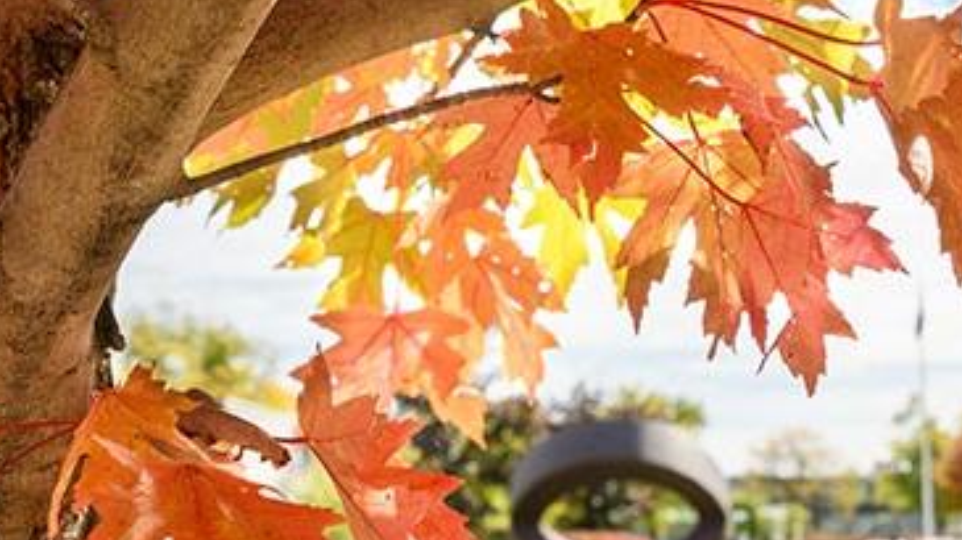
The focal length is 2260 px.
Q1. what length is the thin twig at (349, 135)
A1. 6.3 in.

